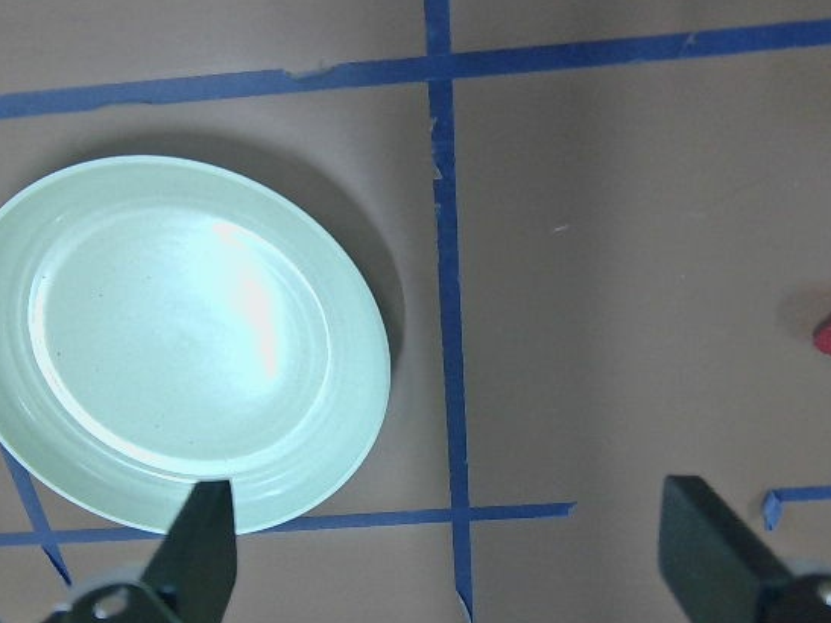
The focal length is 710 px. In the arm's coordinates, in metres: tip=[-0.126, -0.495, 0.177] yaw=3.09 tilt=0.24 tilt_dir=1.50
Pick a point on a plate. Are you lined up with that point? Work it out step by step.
Plate: at (164, 330)
Going straight down, the gripper lands at: (429, 238)
Offset right in the picture ≈ -0.125 m
Offset up in the picture ≈ -0.043 m
Picture right, in the arm's axes = (cos(yaw), sin(yaw)) = (cos(3.09), sin(3.09)) = (-0.999, 0.052)
Picture up, in the arm's axes = (-sin(yaw), cos(yaw)) = (-0.052, -0.999)
Move = offset right × picture right + offset up × picture up = -0.125 × (-0.999, 0.052) + (-0.043) × (-0.052, -0.999) = (0.127, 0.036) m
Target = tip + move = (-0.126, -0.495) + (0.127, 0.036) = (0.001, -0.459) m
Length of the move = √(0.127² + 0.036²) = 0.132 m
Lined up (within 0.02 m)? 0.132 ≥ 0.02, so no
